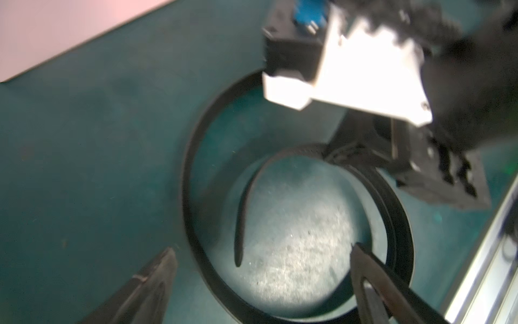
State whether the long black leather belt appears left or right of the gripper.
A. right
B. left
A
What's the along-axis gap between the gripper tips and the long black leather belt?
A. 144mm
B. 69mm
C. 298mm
B
